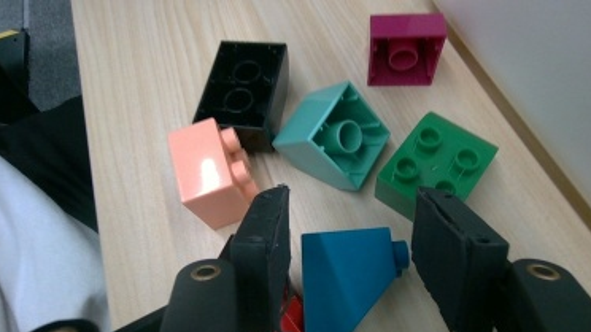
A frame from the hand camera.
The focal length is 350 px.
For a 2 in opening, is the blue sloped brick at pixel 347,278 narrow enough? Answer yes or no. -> yes
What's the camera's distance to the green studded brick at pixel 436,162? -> 13 cm
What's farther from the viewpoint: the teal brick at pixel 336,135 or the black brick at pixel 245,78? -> the black brick
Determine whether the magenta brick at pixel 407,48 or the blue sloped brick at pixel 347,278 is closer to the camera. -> the blue sloped brick
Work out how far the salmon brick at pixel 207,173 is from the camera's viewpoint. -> 12 cm
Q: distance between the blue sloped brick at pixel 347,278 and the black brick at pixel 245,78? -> 11 cm
